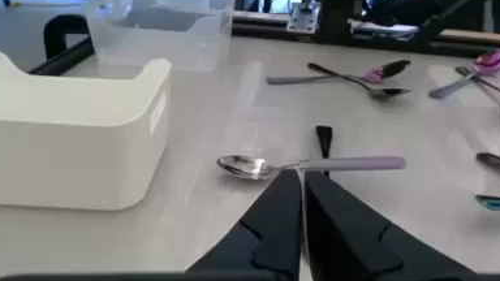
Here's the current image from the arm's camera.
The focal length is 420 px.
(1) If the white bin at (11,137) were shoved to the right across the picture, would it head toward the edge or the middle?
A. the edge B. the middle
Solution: B
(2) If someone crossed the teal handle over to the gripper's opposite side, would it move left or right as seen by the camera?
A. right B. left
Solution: B
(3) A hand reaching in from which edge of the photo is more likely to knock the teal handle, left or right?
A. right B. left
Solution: A
